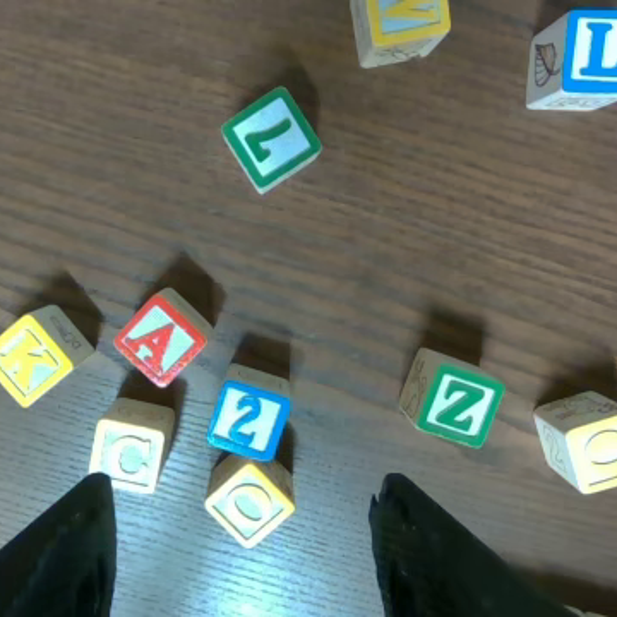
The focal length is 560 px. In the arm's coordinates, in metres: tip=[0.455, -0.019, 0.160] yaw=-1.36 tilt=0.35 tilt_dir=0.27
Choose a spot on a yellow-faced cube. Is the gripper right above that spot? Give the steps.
Yellow-faced cube: pixel (252, 497)
Going straight down, the gripper lands at: (244, 343)
Offset right in the picture ≈ 0.004 m
Offset up in the picture ≈ -0.062 m
Picture right, in the arm's axes = (cos(yaw), sin(yaw)) = (cos(-1.36), sin(-1.36)) = (0.209, -0.978)
Picture up, in the arm's axes = (-sin(yaw), cos(yaw)) = (0.978, 0.209)
Move = offset right × picture right + offset up × picture up = 0.004 × (0.209, -0.978) + (-0.062) × (0.978, 0.209) = (-0.060, -0.017) m
New position = tip + move = (0.455, -0.019) + (-0.060, -0.017) = (0.395, -0.036) m
Distance to move = √((-0.060)² + (-0.017)²) = 0.062 m
Lined up (within 0.02 m)? 0.062 ≥ 0.02, so no
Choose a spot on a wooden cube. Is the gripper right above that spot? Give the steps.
Wooden cube: pixel (587, 427)
Going straight down, the gripper lands at: (244, 343)
Offset right in the picture ≈ 0.142 m
Offset up in the picture ≈ -0.027 m
Picture right, in the arm's axes = (cos(yaw), sin(yaw)) = (cos(-1.36), sin(-1.36)) = (0.209, -0.978)
Picture up, in the arm's axes = (-sin(yaw), cos(yaw)) = (0.978, 0.209)
Move = offset right × picture right + offset up × picture up = 0.142 × (0.209, -0.978) + (-0.027) × (0.978, 0.209) = (0.003, -0.145) m
New position = tip + move = (0.455, -0.019) + (0.003, -0.145) = (0.458, -0.164) m
Distance to move = √(0.003² + (-0.145)²) = 0.145 m
Lined up (within 0.02 m)? 0.145 ≥ 0.02, so no
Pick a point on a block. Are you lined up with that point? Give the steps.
Block: pixel (587, 59)
Going straight down, the gripper lands at: (244, 343)
Offset right in the picture ≈ 0.128 m
Offset up in the picture ≈ 0.117 m
Picture right, in the arm's axes = (cos(yaw), sin(yaw)) = (cos(-1.36), sin(-1.36)) = (0.209, -0.978)
Picture up, in the arm's axes = (-sin(yaw), cos(yaw)) = (0.978, 0.209)
Move = offset right × picture right + offset up × picture up = 0.128 × (0.209, -0.978) + 0.117 × (0.978, 0.209) = (0.141, -0.101) m
New position = tip + move = (0.455, -0.019) + (0.141, -0.101) = (0.596, -0.120) m
Distance to move = √(0.141² + (-0.101)²) = 0.173 m
Lined up (within 0.02 m)? 0.173 ≥ 0.02, so no
